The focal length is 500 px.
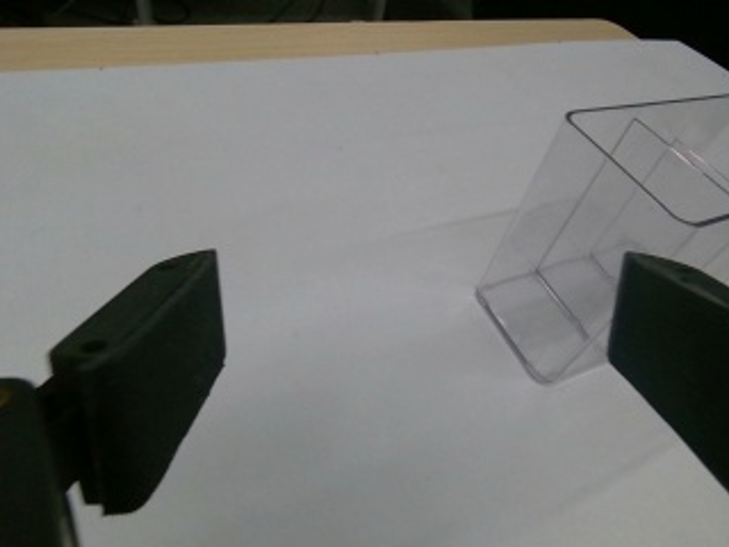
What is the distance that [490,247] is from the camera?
0.888 feet

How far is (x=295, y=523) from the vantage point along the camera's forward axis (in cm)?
16.8

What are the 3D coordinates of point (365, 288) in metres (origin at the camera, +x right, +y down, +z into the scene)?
(0.001, 0.007, 0.238)

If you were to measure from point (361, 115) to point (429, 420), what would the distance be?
0.214m

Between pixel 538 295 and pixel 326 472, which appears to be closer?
pixel 326 472

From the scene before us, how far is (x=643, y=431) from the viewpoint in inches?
8.34

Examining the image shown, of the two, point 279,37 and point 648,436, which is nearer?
point 648,436

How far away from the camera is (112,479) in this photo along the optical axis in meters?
0.069

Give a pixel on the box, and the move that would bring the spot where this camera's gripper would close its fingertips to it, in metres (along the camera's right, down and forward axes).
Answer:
(634, 240), offset (0.076, -0.019, 0.049)

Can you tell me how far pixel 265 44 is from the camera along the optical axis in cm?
41.4

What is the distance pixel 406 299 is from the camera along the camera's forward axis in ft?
0.781

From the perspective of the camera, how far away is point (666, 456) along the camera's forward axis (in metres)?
0.206

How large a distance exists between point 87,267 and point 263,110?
0.151 m

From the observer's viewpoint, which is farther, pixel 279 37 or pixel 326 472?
pixel 279 37

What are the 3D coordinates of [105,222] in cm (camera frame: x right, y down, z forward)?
(-12.2, -2.4, 23.8)

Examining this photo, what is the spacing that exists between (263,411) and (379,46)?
365 millimetres

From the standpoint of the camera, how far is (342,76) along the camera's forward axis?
362 mm

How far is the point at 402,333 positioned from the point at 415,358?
14mm
